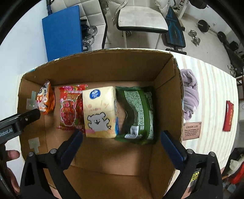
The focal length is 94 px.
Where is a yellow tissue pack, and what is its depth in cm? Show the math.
Position in the image: (99, 111)
Opposite edges: (98, 87), (101, 137)
Apparent size = √((101 - 98)² + (137 - 87)²) = 50 px
True size ≈ 8.5 cm
Depth = focal length × true size / apparent size = 94 × 8.5 / 50 = 16.0 cm
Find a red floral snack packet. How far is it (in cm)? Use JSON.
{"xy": [70, 107], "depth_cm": 17.1}
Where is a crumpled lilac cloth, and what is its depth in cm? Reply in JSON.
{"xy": [190, 93], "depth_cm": 16.0}
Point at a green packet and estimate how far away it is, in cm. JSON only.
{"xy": [137, 115], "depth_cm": 14.4}
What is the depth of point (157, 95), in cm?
16.8
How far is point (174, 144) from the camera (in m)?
0.07
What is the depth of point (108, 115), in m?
0.15
